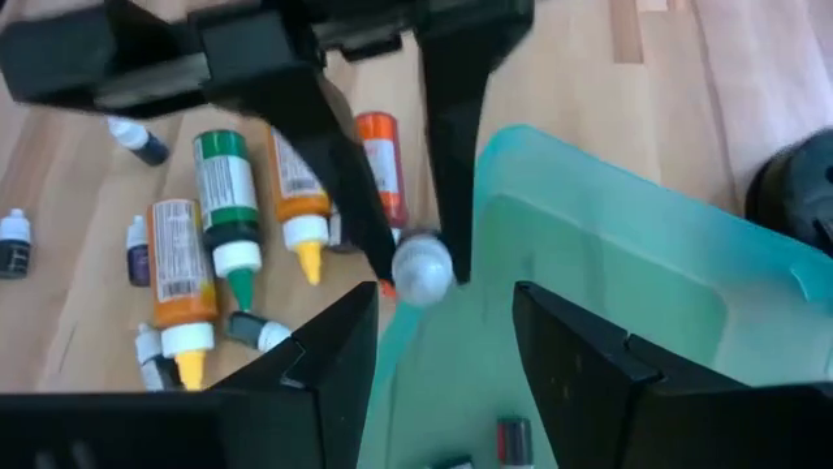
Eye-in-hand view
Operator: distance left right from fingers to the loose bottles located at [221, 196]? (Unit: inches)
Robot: About 5.2 in left, I think.
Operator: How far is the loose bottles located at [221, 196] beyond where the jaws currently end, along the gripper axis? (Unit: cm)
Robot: 16.2 cm.
